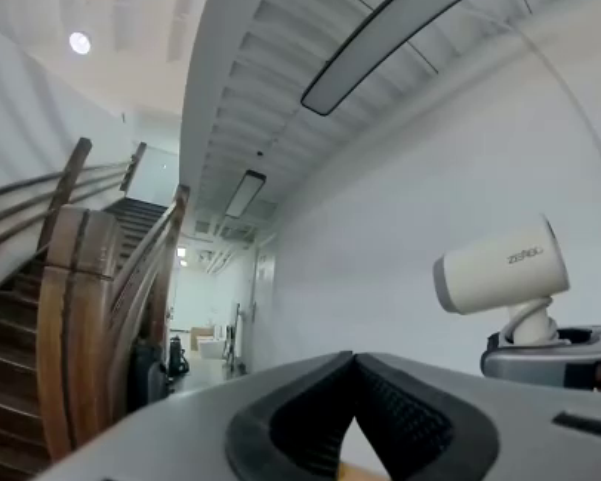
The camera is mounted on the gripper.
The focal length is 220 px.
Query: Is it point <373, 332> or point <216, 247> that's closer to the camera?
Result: Point <373, 332>
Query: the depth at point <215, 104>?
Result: About 1.66 metres
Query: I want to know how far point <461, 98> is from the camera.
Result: About 0.95 metres
